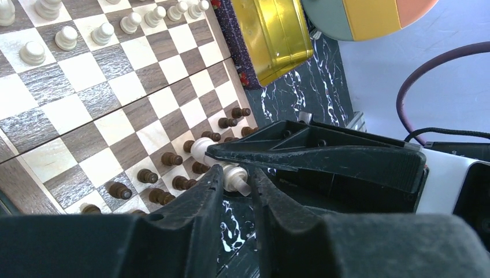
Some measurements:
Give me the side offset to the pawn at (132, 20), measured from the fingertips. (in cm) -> 10.5 cm left
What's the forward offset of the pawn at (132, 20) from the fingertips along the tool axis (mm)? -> approximately 167 mm
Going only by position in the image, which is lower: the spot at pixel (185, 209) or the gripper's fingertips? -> the spot at pixel (185, 209)
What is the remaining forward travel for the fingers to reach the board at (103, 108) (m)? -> approximately 0.099 m
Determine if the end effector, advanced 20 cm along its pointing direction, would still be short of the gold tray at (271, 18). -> yes
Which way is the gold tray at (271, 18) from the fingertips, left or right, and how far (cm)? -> 5.8 cm right
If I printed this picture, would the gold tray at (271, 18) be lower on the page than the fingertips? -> no
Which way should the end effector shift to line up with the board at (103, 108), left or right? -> left
